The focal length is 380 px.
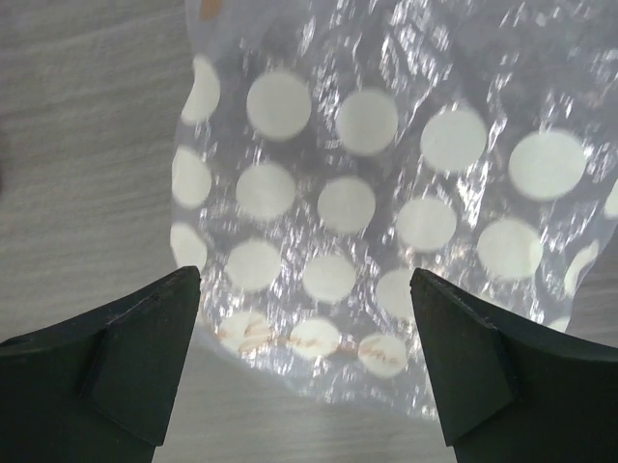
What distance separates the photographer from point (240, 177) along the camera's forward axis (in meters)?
0.18

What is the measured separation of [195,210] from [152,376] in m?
0.10

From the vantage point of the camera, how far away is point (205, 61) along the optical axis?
164mm

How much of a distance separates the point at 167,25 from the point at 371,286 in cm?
18.6

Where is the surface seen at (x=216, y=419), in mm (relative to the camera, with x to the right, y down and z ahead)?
(-75, 151, 302)

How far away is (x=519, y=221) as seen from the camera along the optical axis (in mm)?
175

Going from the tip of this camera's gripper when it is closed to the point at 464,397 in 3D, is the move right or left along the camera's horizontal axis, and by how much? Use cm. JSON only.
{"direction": "right", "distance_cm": 4.3}

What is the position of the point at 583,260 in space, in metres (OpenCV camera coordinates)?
(0.126, 0.014, 0.172)

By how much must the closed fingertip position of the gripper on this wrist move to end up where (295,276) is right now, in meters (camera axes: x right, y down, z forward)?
(-0.005, 0.006, 0.055)

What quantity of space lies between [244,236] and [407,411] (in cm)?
14.7

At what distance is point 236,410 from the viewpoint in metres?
0.30

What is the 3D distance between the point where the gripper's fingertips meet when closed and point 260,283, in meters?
0.06

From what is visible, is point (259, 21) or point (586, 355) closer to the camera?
point (586, 355)

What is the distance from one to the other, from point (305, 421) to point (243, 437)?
5.5cm

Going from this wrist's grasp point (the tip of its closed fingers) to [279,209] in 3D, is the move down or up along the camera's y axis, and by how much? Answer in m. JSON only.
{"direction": "up", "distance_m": 0.029}

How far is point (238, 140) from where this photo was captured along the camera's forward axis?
17.6 centimetres

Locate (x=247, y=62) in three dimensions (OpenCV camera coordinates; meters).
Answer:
(-0.027, -0.074, 0.164)

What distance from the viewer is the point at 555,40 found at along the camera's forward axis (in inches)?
6.19

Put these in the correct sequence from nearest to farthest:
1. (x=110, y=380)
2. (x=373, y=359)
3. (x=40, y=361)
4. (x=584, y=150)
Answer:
(x=40, y=361), (x=110, y=380), (x=584, y=150), (x=373, y=359)

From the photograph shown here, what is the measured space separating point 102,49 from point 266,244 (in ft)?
0.50

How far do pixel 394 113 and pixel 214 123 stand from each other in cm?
8.2

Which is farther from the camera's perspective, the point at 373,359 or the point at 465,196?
the point at 373,359

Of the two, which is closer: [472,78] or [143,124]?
[472,78]

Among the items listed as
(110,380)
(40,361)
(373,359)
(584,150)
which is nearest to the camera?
(40,361)

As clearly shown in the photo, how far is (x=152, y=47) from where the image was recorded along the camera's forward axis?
0.711 feet

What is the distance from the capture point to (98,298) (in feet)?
0.90

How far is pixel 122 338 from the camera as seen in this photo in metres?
0.09
